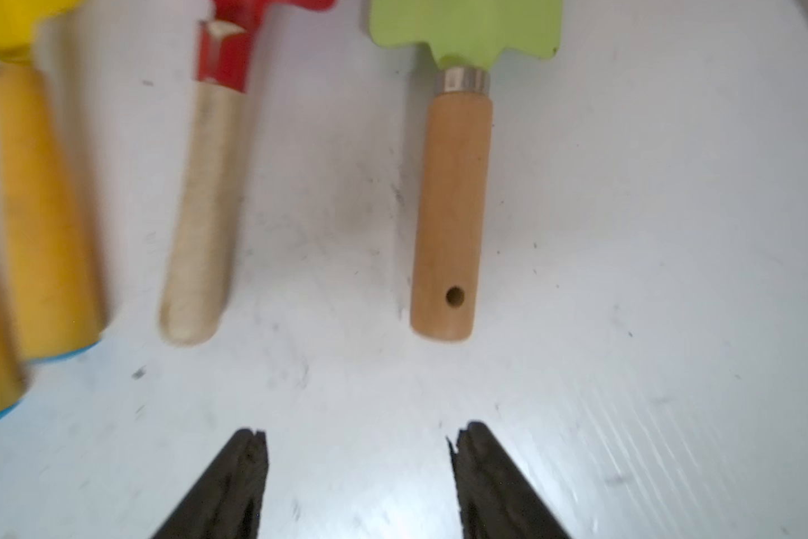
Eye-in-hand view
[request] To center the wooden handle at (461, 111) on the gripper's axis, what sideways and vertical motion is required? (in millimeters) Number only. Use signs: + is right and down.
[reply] (37, -65)
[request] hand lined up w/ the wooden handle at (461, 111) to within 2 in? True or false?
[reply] false
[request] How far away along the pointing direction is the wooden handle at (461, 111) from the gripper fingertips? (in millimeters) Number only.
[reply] 72
